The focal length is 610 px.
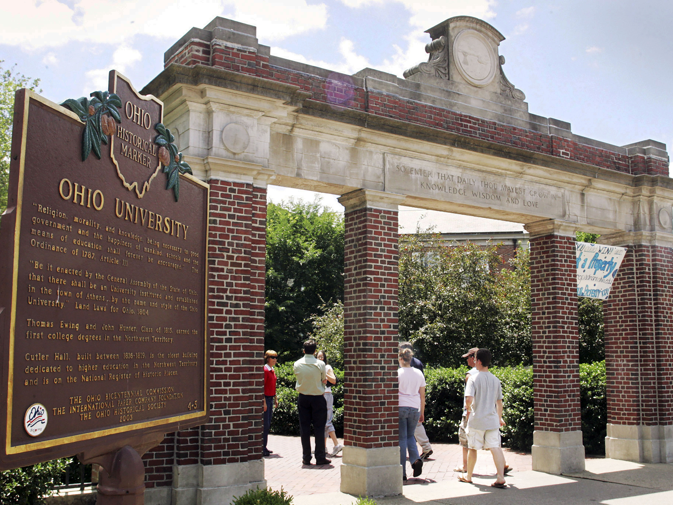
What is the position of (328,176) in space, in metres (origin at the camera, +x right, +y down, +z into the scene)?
(-0.11, -0.99, 7.92)

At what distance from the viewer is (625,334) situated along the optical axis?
11.2m

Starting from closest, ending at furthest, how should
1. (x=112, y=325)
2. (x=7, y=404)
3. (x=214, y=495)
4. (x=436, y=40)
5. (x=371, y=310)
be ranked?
(x=7, y=404) → (x=112, y=325) → (x=214, y=495) → (x=371, y=310) → (x=436, y=40)

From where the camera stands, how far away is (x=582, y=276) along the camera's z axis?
34.4 ft

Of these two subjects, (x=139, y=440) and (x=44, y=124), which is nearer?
(x=44, y=124)

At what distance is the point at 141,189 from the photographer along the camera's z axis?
3.40 metres

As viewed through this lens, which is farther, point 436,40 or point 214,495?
point 436,40

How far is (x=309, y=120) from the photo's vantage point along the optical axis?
7.72 meters

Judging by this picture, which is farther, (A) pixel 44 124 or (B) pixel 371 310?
(B) pixel 371 310

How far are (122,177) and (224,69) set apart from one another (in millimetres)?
3807

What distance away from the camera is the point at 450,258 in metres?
17.8

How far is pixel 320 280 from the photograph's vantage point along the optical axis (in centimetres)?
2859

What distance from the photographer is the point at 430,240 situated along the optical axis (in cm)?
1894

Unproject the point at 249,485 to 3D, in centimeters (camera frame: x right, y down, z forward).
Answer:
(-92, 246, 643)

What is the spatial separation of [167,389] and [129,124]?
1509mm

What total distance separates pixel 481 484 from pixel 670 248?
6.39 metres

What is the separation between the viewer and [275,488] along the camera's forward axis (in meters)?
7.86

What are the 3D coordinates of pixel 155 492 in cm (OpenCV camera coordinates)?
(-183, 243, 617)

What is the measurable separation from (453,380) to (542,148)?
5277 mm

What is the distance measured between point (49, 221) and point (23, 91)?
0.56m

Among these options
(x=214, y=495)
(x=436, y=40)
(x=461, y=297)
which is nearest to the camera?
(x=214, y=495)

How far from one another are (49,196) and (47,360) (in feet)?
2.36

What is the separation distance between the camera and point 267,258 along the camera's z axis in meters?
27.9
